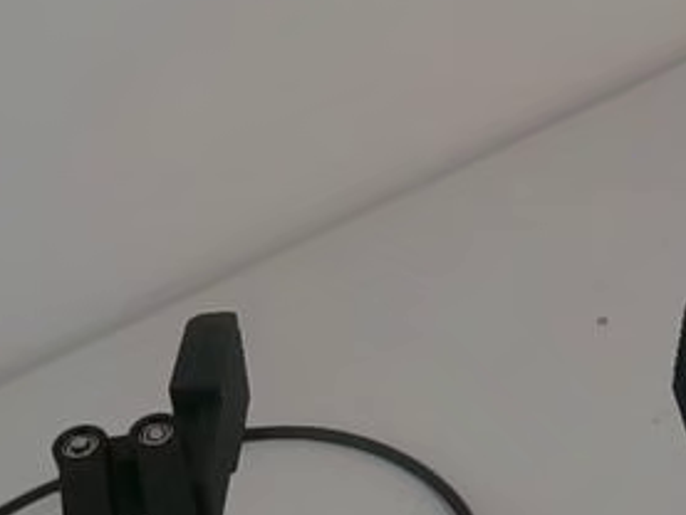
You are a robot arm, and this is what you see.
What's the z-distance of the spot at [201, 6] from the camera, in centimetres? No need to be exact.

46 cm

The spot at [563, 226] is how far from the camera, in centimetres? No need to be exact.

51 cm

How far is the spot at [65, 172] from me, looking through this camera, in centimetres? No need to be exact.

46 cm

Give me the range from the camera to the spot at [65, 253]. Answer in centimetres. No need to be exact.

48 cm

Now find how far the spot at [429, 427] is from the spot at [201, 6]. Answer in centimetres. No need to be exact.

22 cm

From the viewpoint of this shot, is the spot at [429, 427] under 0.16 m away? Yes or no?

No

